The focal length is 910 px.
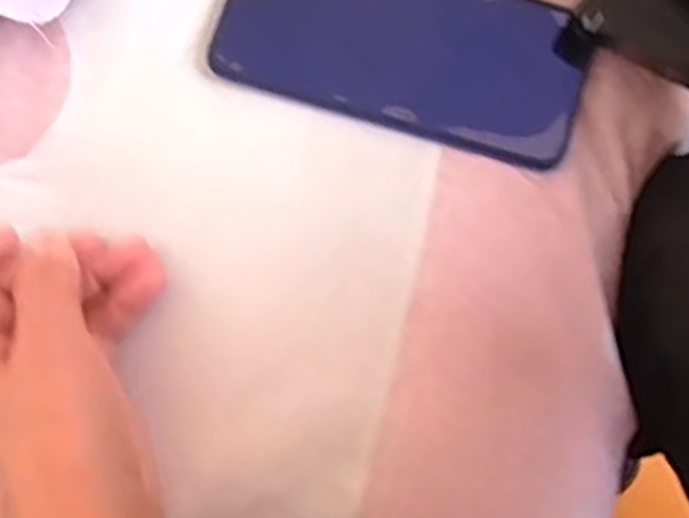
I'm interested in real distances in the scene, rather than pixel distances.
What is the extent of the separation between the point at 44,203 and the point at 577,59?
248 mm

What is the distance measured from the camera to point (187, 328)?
374 mm

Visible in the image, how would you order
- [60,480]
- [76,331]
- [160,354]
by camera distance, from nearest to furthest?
[60,480] → [76,331] → [160,354]

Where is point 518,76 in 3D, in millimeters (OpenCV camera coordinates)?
(77, -81, 393)

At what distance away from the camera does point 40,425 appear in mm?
310

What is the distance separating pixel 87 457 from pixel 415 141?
0.182 m

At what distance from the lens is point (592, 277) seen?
0.396m

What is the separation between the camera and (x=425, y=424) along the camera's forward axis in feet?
1.213

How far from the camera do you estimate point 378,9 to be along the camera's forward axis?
0.397 meters

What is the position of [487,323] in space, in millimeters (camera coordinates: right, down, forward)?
(60, 27, 380)

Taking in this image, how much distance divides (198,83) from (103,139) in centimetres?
4.8

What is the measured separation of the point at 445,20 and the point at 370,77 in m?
0.044

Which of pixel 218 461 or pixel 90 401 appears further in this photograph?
pixel 218 461

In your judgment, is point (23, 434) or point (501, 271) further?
point (501, 271)

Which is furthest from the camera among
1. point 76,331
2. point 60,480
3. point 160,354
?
point 160,354

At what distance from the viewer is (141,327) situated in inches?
14.76

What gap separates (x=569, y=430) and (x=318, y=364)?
11.2 cm

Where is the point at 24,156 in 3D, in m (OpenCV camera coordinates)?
(-0.140, -0.045, 0.408)

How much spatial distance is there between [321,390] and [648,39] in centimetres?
19.9

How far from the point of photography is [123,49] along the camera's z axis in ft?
1.335

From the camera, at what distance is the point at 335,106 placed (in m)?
0.394

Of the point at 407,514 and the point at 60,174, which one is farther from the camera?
the point at 60,174

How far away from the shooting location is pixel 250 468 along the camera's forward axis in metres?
0.364
